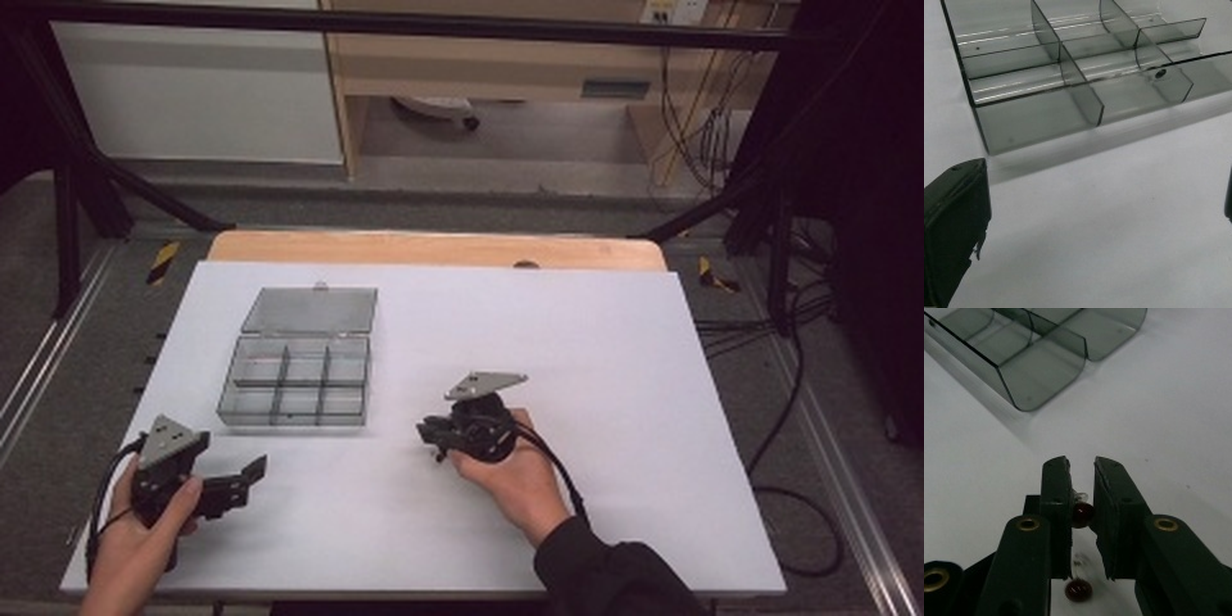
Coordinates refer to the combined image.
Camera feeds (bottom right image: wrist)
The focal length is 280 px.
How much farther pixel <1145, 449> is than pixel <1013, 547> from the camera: 9.4 cm.
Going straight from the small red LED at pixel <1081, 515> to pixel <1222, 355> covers 15.5 cm.
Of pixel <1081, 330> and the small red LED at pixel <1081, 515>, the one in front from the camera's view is the small red LED at pixel <1081, 515>.
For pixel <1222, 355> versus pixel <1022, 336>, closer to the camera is pixel <1222, 355>.
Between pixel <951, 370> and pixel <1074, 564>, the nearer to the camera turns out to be pixel <1074, 564>.
